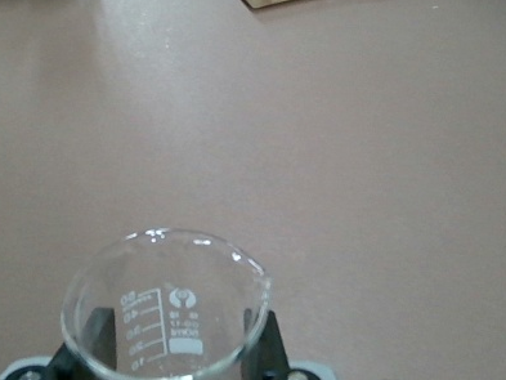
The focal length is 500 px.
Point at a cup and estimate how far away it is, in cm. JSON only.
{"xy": [165, 313], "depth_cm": 16.5}
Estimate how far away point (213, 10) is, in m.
0.399
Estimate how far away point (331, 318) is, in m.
0.198
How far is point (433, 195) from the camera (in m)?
0.240
